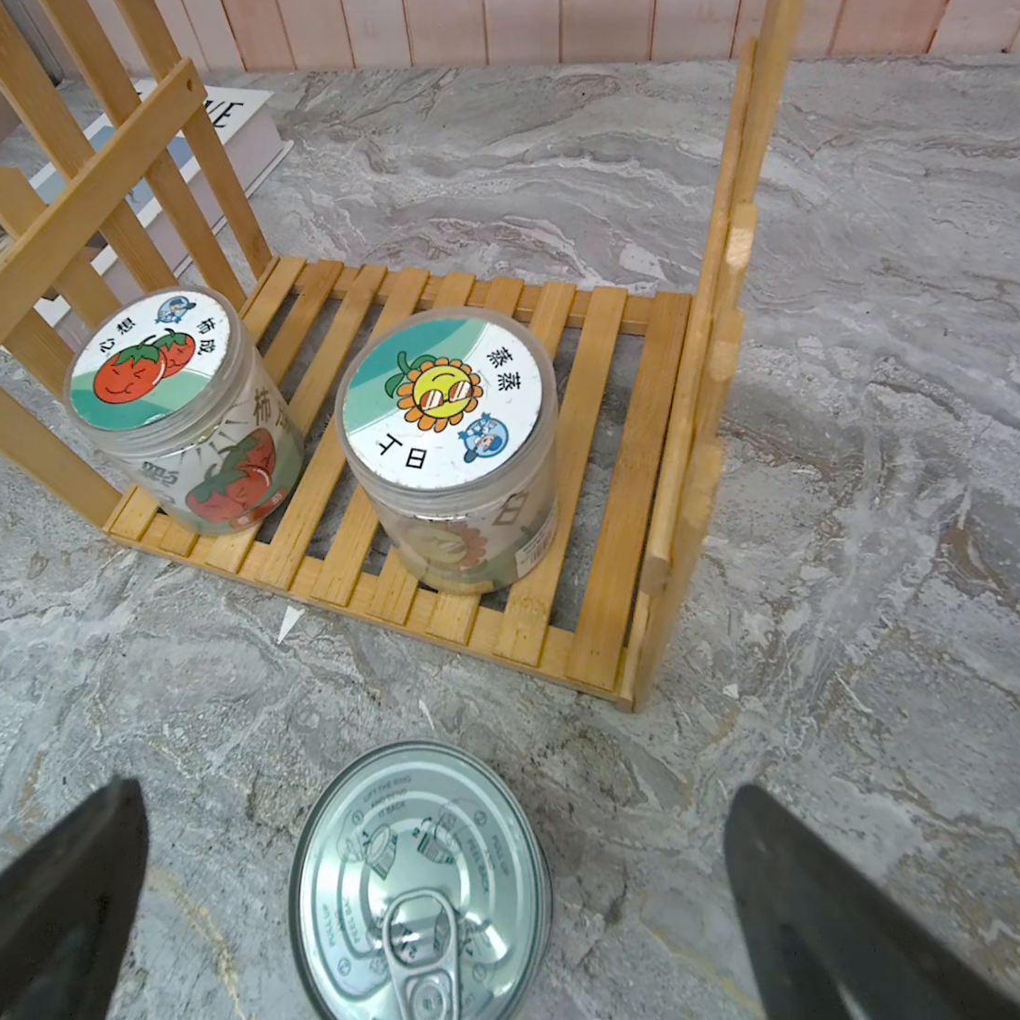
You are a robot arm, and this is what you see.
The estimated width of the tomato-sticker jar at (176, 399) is seven centimetres.
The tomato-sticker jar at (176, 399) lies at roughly twenty-six centimetres from the camera.
